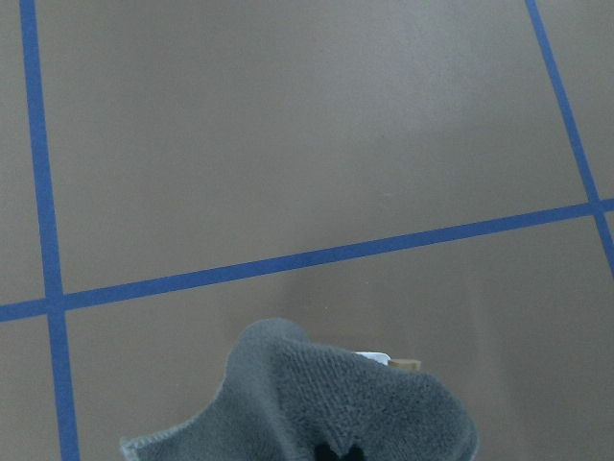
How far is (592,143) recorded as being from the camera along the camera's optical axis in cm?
36.8

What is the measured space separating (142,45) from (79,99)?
59mm

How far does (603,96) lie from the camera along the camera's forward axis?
379 mm

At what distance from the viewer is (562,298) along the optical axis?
33.6cm

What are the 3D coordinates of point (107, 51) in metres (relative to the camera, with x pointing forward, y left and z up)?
(0.315, 0.141, 0.128)

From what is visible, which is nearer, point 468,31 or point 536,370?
point 536,370

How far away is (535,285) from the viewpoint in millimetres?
334

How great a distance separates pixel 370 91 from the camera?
343 millimetres

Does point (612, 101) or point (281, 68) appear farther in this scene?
point (612, 101)

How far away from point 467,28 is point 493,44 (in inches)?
1.01

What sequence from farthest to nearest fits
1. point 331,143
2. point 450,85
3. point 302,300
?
point 450,85, point 331,143, point 302,300

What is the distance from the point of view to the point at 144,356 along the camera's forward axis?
0.280 m

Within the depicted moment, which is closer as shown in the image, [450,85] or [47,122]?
[47,122]

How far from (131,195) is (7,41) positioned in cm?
13.9

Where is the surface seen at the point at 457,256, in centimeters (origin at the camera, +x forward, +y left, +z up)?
(32.8, -11.0, -1.7)

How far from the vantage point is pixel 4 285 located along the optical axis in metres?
0.275

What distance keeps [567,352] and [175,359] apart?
10.99 inches

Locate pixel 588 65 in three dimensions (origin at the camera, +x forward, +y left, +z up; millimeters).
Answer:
(383, -243, 144)

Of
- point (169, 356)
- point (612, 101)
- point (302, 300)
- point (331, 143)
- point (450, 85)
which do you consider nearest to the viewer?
point (169, 356)

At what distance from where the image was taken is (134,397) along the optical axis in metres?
0.275

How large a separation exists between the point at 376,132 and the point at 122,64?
0.620ft

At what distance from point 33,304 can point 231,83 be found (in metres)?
0.198

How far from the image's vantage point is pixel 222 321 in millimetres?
292
